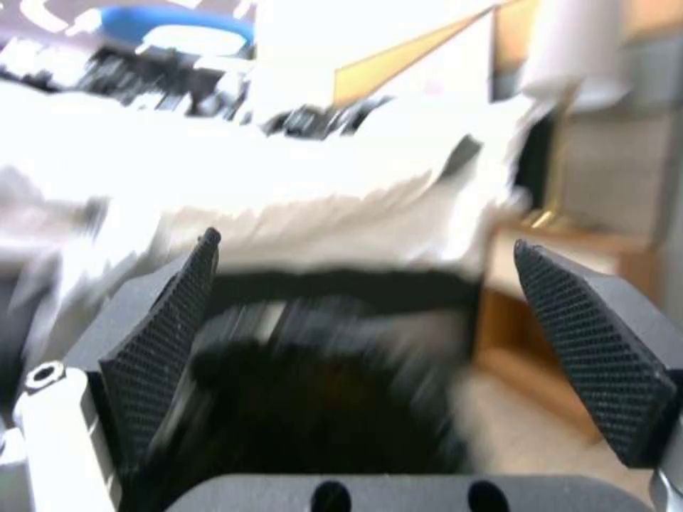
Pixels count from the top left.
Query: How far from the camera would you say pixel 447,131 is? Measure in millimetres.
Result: About 1089 mm.
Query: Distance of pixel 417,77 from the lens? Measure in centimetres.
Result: About 175.7 cm.
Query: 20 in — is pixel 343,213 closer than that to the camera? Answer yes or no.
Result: No.
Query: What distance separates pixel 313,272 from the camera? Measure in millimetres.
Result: About 895 mm.
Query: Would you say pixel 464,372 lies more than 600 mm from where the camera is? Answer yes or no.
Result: Yes.
